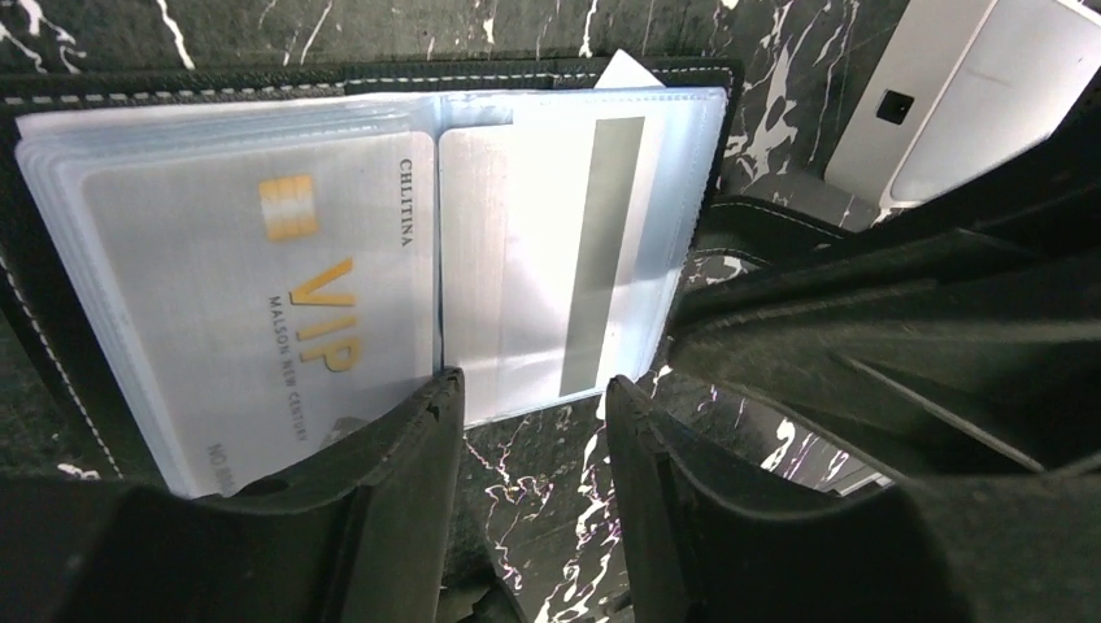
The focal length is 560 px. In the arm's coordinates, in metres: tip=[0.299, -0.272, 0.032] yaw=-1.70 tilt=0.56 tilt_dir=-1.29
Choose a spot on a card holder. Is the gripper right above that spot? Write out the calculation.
Card holder: pixel (39, 304)
Where the gripper would land: (508, 355)
Offset right in the picture ≈ -0.089 m
Offset up in the picture ≈ 0.047 m
Picture right, in the arm's axes = (cos(yaw), sin(yaw)) = (cos(-1.70), sin(-1.70)) = (-0.129, -0.992)
Picture up, in the arm's axes = (-sin(yaw), cos(yaw)) = (0.992, -0.129)
Move = offset right × picture right + offset up × picture up = -0.089 × (-0.129, -0.992) + 0.047 × (0.992, -0.129) = (0.058, 0.082) m
Goal = tip + move = (0.299, -0.272) + (0.058, 0.082) = (0.357, -0.190) m
Length of the move = √(0.058² + 0.082²) = 0.100 m
Lined up (within 0.02 m)? 0.100 ≥ 0.02, so no
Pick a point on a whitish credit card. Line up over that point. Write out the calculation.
Whitish credit card: pixel (261, 247)
Where the gripper would land: (508, 355)
Offset right in the picture ≈ -0.051 m
Offset up in the picture ≈ 0.052 m
Picture right, in the arm's axes = (cos(yaw), sin(yaw)) = (cos(-1.70), sin(-1.70)) = (-0.129, -0.992)
Picture up, in the arm's axes = (-sin(yaw), cos(yaw)) = (0.992, -0.129)
Move = offset right × picture right + offset up × picture up = -0.051 × (-0.129, -0.992) + 0.052 × (0.992, -0.129) = (0.058, 0.044) m
Goal = tip + move = (0.299, -0.272) + (0.058, 0.044) = (0.357, -0.228) m
Length of the move = √(0.058² + 0.044²) = 0.073 m
Lined up before the move (within 0.02 m)? 0.073 ≥ 0.02, so no
